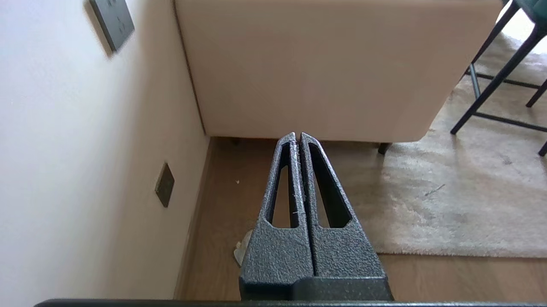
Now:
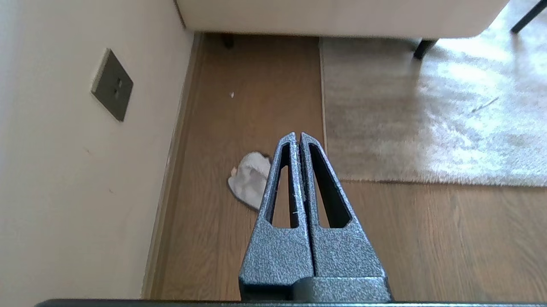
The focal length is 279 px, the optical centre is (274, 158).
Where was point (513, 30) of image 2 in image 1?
[451, 132]
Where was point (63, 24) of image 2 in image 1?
[150, 156]
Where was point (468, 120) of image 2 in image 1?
[422, 202]
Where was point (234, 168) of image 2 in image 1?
[238, 242]
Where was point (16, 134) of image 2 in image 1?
[125, 222]
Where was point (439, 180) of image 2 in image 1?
[402, 251]
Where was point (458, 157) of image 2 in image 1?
[416, 232]
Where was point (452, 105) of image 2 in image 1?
[409, 190]
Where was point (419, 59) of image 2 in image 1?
[382, 154]
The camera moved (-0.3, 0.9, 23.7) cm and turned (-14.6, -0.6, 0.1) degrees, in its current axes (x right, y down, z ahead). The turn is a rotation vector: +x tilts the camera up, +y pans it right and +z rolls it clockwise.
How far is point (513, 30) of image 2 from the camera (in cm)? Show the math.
In image 1: (451, 132)
Lens distortion: small
With the camera's turn undone = (451, 132) rotated by (14.6, 0.6, -0.1) degrees = (466, 56)
Parallax in x = 466 − 513 = -47 px
Pixels from centre = 466 − 274 = 192 px
Depth = (focal length × move right − pixels from centre × move ahead) / parallax = (279 × (-0.3) − 192 × 23.7) / (-47) = (-83.7 − 4550.4) / (-47) = -4634.1 / (-47) = 98.6 cm
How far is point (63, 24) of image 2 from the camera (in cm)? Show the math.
In image 1: (150, 156)
Lens distortion: small
With the camera's turn undone = (150, 156) rotated by (14.6, 0.6, -0.1) degrees = (149, 84)
Parallax in x = 149 − 63 = 86 px
Pixels from centre = 149 − 274 = -125 px
Depth = (focal length × move right − pixels from centre × move ahead) / parallax = (279 × (-0.3) − (-125) × 23.7) / 86 = (-83.7 − (-2962.5)) / 86 = 2878.8 / 86 = 33.5 cm
